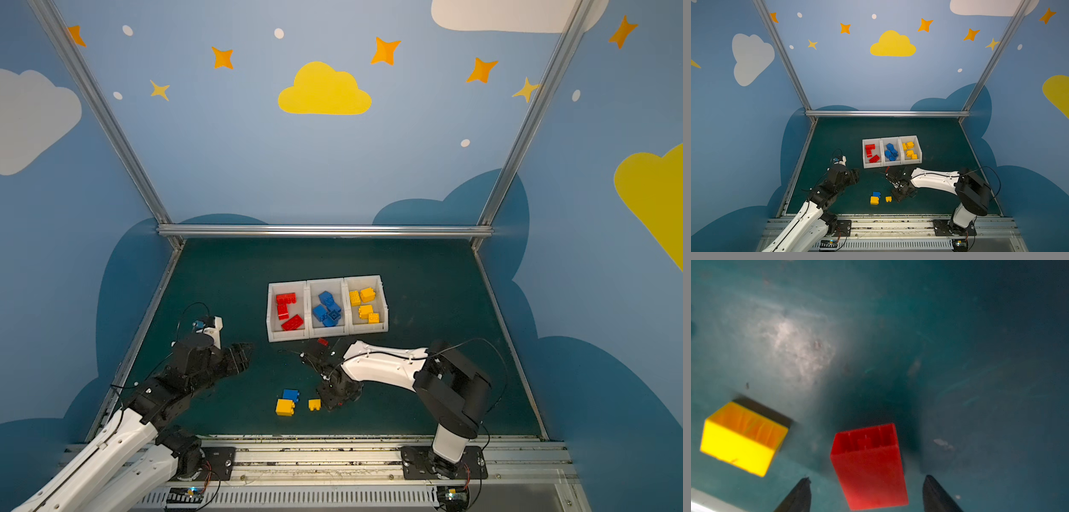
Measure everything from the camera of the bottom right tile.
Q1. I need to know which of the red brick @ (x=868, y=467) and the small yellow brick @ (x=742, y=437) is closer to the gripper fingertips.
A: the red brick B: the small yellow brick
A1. A: the red brick

